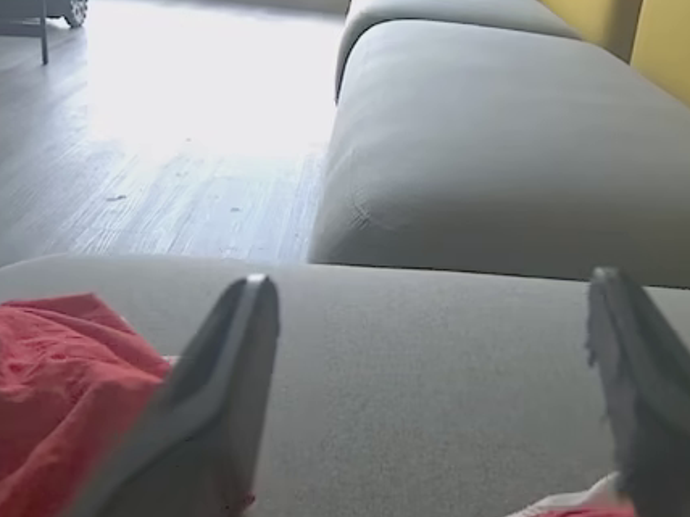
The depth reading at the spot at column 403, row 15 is 5.8 ft.
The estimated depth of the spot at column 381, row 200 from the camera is 2.5 ft.
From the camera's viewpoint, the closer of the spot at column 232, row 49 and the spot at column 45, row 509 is the spot at column 45, row 509.
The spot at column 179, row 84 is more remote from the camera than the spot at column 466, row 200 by 4.9 ft.
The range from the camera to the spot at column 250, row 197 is 5.2 ft.
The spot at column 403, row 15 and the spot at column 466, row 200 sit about 3.6 ft from each other.
